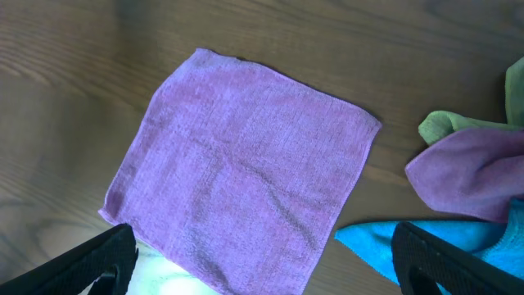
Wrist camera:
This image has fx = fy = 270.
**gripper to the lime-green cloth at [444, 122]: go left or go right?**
Right.

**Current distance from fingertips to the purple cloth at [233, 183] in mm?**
About 268 millimetres.

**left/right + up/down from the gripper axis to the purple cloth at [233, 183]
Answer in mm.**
Left: 36 millimetres / down: 125 millimetres.

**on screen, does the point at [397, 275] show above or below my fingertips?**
Below.

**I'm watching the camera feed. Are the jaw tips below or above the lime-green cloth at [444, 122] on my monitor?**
Below.

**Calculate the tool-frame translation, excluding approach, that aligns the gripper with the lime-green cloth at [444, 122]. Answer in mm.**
Right: 224 millimetres / down: 36 millimetres.

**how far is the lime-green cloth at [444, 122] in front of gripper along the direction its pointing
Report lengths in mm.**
About 234 millimetres.

